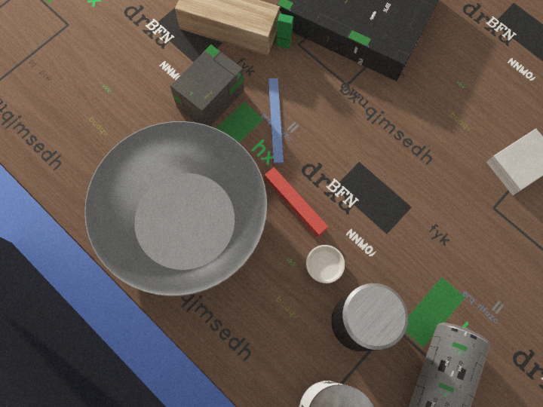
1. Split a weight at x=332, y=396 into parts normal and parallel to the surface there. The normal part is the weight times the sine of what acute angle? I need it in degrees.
28 degrees
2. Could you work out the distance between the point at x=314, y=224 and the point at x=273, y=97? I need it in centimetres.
20.3 cm
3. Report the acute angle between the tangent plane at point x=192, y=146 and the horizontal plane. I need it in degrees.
57 degrees
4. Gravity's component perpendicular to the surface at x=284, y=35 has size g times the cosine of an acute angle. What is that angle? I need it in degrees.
90 degrees
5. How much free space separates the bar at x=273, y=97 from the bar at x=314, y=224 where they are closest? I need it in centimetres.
1.2 cm
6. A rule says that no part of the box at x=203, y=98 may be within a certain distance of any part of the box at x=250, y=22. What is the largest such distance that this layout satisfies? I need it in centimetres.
4.6 cm
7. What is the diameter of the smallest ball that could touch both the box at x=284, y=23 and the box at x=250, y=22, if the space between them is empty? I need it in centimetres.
0.6 cm
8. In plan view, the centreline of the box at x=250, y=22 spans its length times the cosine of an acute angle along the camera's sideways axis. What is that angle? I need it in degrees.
19 degrees
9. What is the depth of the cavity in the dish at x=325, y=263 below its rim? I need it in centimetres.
1.1 cm
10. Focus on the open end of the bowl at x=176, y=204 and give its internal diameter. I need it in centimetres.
22.2 cm
